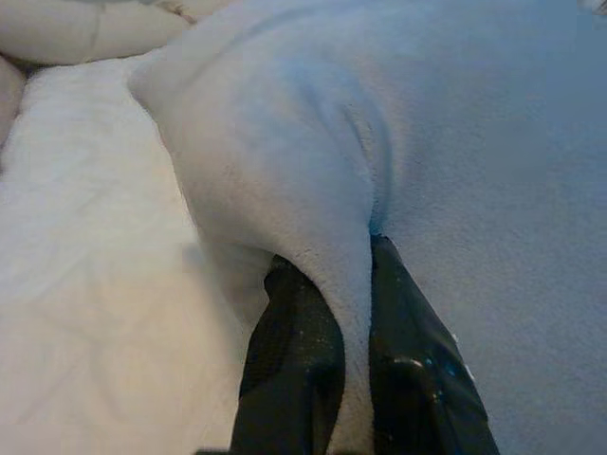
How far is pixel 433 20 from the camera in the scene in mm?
120

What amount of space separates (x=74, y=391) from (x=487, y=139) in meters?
0.355

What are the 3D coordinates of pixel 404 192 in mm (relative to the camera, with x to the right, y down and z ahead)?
(25, -9, 98)

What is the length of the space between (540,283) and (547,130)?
1.88 inches

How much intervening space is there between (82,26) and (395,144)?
1.133 meters

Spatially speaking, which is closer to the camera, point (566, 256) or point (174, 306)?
point (566, 256)

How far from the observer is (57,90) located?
0.874 meters

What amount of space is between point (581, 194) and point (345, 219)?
0.074 metres

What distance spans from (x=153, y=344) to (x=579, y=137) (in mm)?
345

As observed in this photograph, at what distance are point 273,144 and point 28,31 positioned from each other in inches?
44.25

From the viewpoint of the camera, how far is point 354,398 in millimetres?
61

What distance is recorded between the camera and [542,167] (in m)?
0.107

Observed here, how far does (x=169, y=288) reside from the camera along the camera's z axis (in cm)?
39.5

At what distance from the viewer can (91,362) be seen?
0.336m

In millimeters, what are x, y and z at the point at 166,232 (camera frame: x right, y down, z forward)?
(-167, 4, 465)

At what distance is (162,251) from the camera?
0.438 m

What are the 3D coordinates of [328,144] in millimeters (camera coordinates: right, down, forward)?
(5, -18, 83)

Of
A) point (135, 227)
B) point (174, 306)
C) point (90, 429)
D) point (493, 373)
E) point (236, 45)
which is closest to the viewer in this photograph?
point (493, 373)

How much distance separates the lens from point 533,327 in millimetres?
86

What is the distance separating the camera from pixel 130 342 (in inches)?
13.74

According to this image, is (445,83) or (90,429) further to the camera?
(90,429)

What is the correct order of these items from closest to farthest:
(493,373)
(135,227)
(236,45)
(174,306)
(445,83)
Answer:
(493,373) < (445,83) < (236,45) < (174,306) < (135,227)
